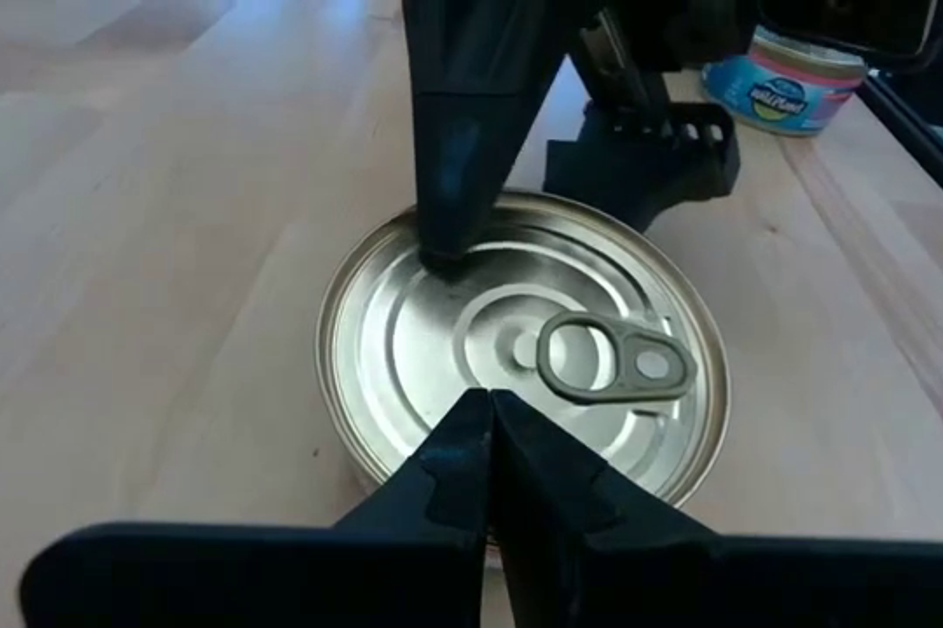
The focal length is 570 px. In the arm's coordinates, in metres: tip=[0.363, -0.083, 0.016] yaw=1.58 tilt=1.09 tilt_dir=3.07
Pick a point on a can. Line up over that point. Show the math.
Can: at (428, 337)
Spot straight below the gripper: (450, 486)
Gap right in the picture ≈ -0.009 m
Gap up in the picture ≈ 0.020 m
Picture right, in the arm's axes = (cos(yaw), sin(yaw)) = (cos(1.58), sin(1.58)) = (-0.009, 1.000)
Picture up, in the arm's axes = (-sin(yaw), cos(yaw)) = (-1.000, -0.009)
Move = gap right · picture right + gap up · picture up = -0.009 · (-0.009, 1.000) + 0.020 · (-1.000, -0.009) = (-0.020, -0.009) m
Target = tip + move = (0.363, -0.083) + (-0.020, -0.009) = (0.343, -0.092) m
Distance to move = √((-0.020)² + (-0.009)²) = 0.022 m
Lined up already (within 0.02 m)? 0.022 ≥ 0.02, so no
